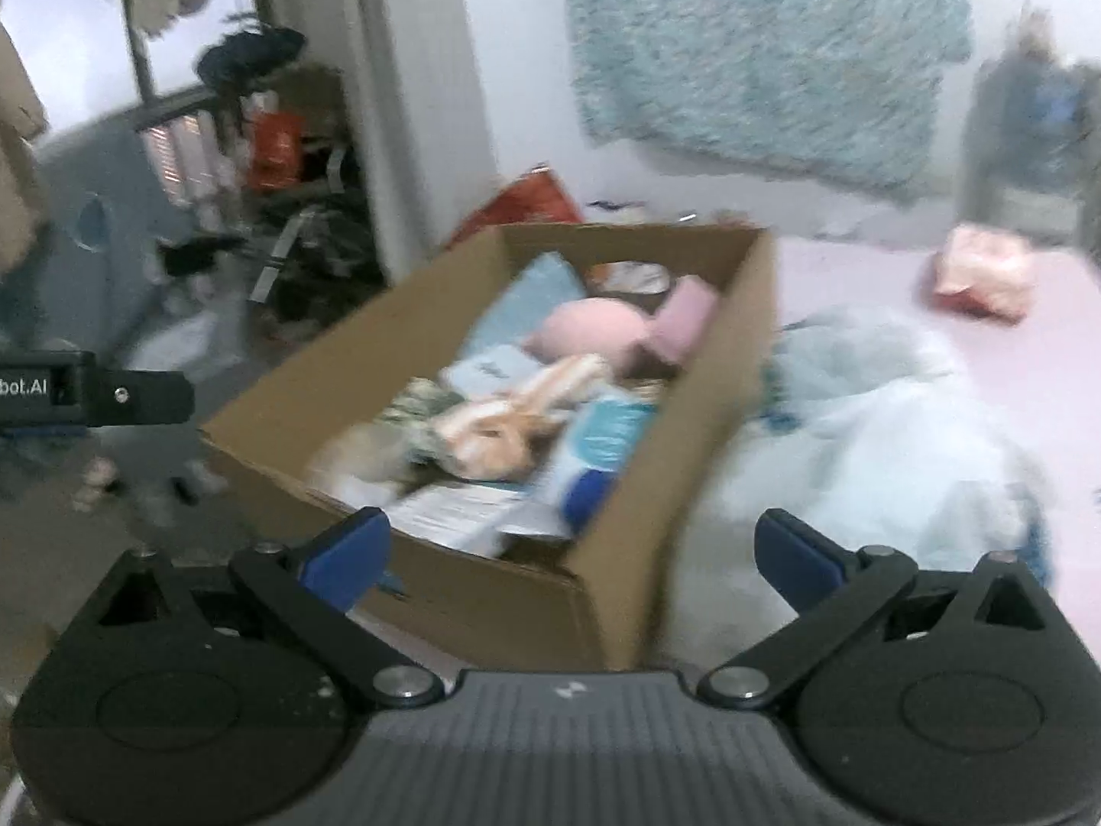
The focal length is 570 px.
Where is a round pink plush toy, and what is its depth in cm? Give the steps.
Position in the image: (602, 326)
Opposite edges: (543, 323), (643, 342)
Span in the image = sqrt((643 - 543)^2 + (342 - 323)^2) = 102 px
Real span ≈ 7.7 cm
Distance from the camera = focal length * real span / span in the image = 570 * 7.7 / 102 = 43.0 cm
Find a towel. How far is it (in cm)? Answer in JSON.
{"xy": [793, 43], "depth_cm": 140.6}
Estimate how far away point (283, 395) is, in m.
0.338
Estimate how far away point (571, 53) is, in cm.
176.3
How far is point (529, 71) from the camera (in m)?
1.693
